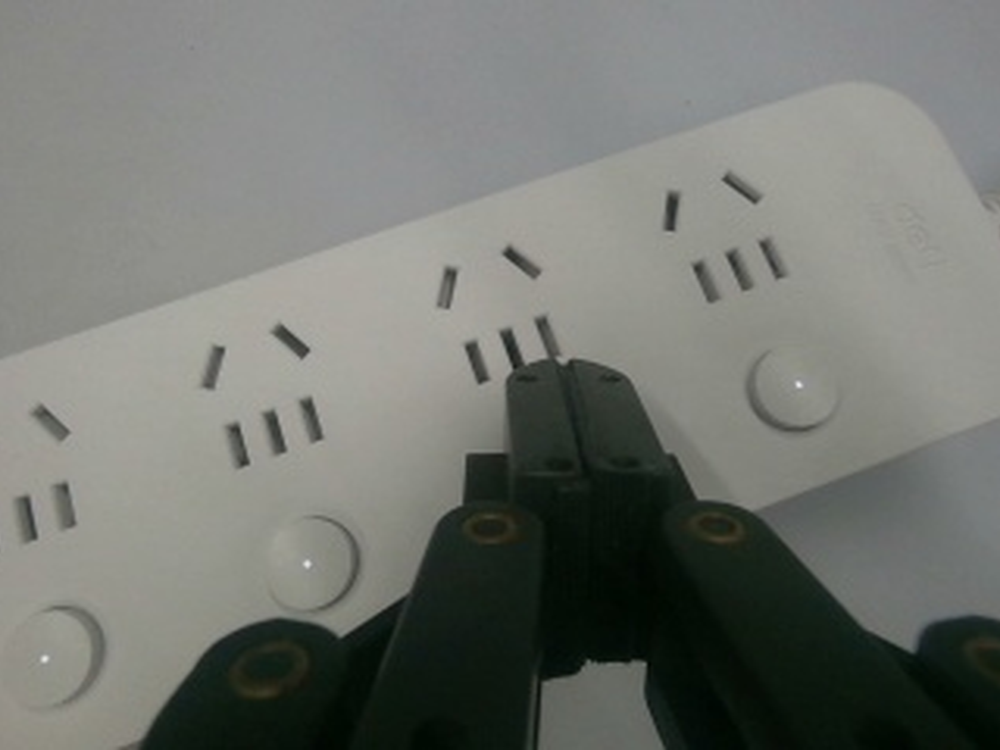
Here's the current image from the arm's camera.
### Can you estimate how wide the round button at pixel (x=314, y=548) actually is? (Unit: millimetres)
14 millimetres

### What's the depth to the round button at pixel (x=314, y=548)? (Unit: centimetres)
10.8 centimetres

